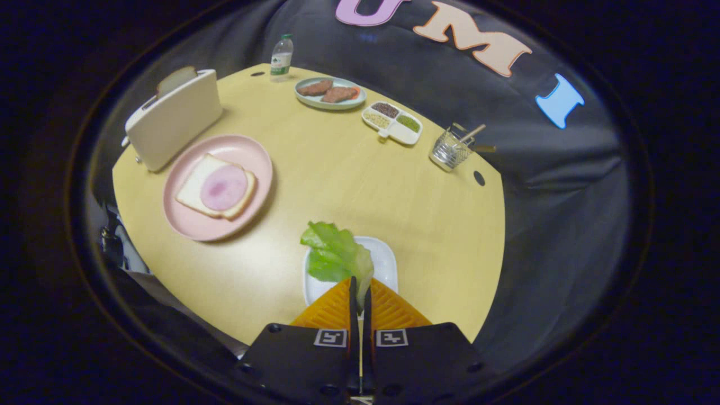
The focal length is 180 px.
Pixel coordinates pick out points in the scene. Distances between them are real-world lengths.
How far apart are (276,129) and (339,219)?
26.0cm

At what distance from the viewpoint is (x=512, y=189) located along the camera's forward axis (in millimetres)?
628

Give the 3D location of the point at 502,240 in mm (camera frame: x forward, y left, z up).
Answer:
(407, -387, -99)

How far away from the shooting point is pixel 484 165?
559mm

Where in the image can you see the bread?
[197,185]

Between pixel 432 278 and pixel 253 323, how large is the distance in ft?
0.988

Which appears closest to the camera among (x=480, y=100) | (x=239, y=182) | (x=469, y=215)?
(x=239, y=182)

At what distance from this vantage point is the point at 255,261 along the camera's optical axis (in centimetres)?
21.3

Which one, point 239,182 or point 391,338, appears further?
point 239,182

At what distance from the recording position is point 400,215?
0.326 m

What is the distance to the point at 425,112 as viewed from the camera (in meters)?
0.604

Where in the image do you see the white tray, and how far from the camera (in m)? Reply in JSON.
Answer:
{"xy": [385, 260], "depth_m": 0.280}

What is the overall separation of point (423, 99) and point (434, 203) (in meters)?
0.510

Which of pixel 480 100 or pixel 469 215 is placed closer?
pixel 469 215

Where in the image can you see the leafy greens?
(336, 255)

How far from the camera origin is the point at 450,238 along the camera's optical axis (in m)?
0.343

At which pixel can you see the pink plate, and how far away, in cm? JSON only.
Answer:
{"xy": [255, 152], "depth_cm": 26.1}

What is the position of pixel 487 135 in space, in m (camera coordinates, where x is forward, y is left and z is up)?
(0.535, -0.474, 0.325)

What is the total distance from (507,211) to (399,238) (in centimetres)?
77.5

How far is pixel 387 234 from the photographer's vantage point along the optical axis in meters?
0.300

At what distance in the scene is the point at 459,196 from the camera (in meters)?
0.410
